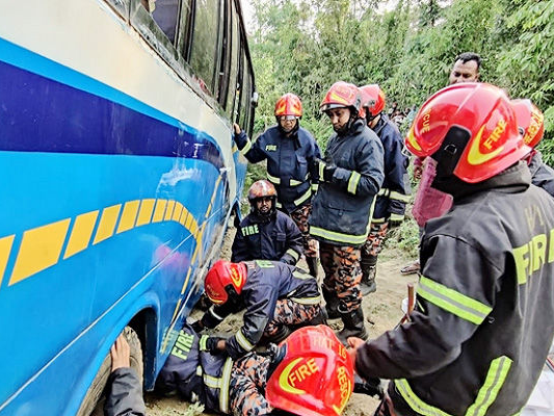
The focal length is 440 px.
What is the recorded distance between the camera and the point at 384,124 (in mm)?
4155

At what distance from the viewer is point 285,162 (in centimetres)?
456

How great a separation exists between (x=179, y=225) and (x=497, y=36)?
8.23 meters

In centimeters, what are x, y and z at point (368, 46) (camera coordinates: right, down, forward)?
(273, -485, 1342)

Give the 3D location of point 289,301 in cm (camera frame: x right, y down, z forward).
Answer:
(9, 72, 341)

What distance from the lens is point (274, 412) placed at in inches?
88.8

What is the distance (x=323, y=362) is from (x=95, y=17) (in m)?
1.80

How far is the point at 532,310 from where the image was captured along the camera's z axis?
1.43 meters

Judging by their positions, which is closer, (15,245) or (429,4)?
(15,245)

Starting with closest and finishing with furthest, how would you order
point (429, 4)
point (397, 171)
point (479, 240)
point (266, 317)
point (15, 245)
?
point (15, 245), point (479, 240), point (266, 317), point (397, 171), point (429, 4)

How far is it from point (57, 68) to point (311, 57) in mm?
14150

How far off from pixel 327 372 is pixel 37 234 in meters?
1.68

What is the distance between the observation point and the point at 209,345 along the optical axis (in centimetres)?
285

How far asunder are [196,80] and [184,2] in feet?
1.49

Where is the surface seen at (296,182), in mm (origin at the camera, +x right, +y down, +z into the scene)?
(201, -267, 4635)

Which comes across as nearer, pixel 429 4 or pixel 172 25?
pixel 172 25

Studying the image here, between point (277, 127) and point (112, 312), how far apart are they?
3.53m

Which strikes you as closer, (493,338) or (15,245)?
(15,245)

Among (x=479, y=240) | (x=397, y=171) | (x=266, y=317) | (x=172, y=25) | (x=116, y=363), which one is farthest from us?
(x=397, y=171)

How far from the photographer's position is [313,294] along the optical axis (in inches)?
137

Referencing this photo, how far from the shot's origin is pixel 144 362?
1.92 m

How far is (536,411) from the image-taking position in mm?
2627

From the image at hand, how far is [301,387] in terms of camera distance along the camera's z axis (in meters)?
2.16
